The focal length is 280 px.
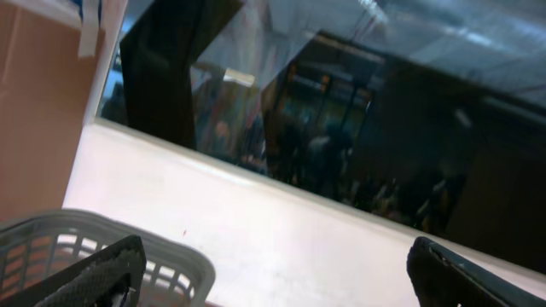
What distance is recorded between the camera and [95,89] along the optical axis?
73.4cm

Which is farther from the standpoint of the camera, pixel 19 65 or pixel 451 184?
pixel 451 184

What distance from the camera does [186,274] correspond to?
1.487 ft

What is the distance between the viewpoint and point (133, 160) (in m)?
0.743

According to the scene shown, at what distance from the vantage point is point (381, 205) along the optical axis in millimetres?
756

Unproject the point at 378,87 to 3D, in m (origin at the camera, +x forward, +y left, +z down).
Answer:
(0.727, -0.271, -0.176)

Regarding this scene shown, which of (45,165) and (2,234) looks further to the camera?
(45,165)

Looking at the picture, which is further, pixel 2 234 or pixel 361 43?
pixel 361 43

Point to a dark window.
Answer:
(342, 111)

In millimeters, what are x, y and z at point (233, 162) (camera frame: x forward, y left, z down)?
(766, 115, 23)

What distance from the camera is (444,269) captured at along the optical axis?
2.94 inches

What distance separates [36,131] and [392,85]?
853 millimetres

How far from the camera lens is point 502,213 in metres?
0.741

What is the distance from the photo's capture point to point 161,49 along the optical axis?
746 mm

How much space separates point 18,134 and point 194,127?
36.7cm

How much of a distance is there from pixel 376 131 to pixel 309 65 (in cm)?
25.2

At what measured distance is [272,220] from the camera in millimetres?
739

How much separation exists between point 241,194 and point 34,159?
479mm
